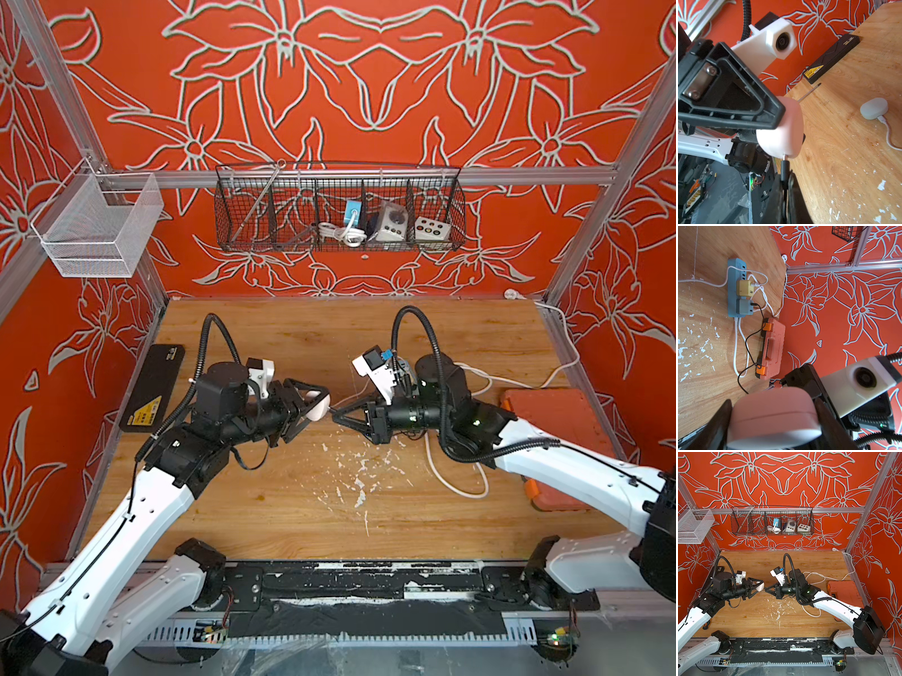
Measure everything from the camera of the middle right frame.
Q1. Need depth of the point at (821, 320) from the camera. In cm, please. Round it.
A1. 80 centimetres

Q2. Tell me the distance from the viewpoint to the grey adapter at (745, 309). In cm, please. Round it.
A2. 34 centimetres

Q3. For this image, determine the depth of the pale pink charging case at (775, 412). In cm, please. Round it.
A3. 7 centimetres

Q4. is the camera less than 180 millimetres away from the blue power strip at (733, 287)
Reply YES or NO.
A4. NO

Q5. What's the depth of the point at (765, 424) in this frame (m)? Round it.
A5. 0.07 metres

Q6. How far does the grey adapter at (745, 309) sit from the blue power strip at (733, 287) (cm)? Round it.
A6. 7 centimetres

